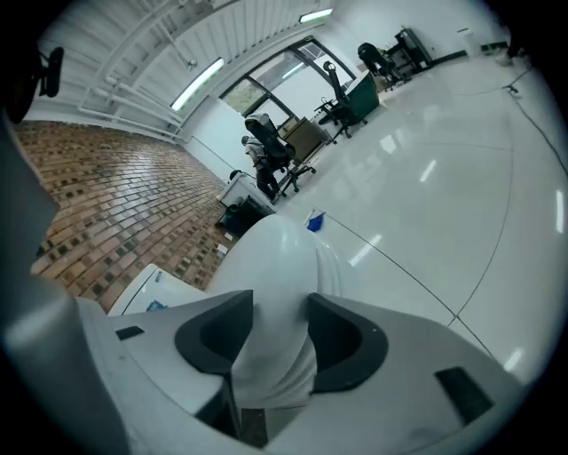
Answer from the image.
Between the spot at x=385, y=283 and the spot at x=388, y=222, the greater distance from the camera belongs to the spot at x=388, y=222.
Between the spot at x=248, y=203 and the spot at x=198, y=234, the greater distance from the camera belongs to the spot at x=248, y=203.
Between the spot at x=253, y=208 and the spot at x=193, y=262, the greater distance from the camera belongs to the spot at x=253, y=208.
